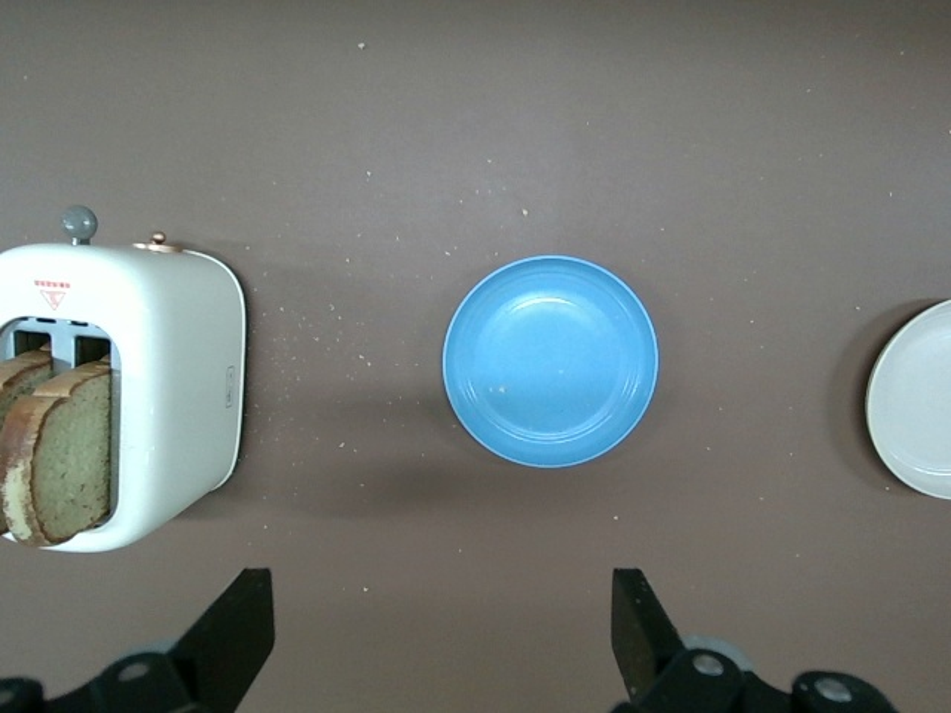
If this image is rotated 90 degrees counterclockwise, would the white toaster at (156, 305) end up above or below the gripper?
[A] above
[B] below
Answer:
B
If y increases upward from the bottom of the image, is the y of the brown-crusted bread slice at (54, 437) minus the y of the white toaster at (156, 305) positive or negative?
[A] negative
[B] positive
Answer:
A
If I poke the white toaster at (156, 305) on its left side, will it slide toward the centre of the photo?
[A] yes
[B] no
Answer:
A
